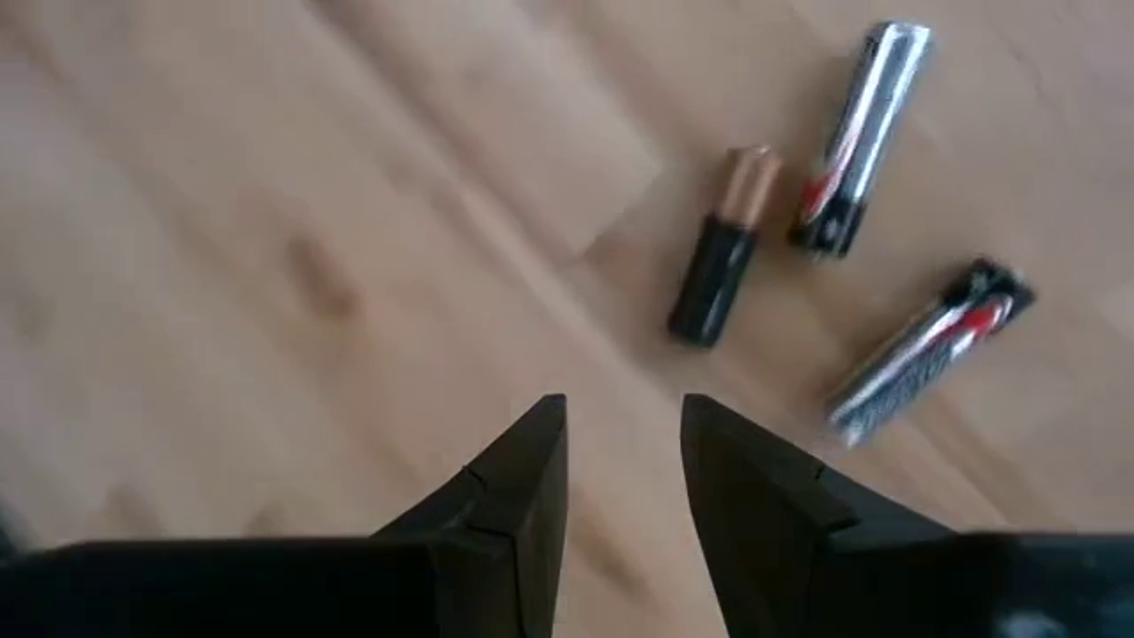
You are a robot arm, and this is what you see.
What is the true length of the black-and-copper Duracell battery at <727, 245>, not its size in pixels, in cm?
4.9

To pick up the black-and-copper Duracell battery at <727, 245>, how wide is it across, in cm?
1.3

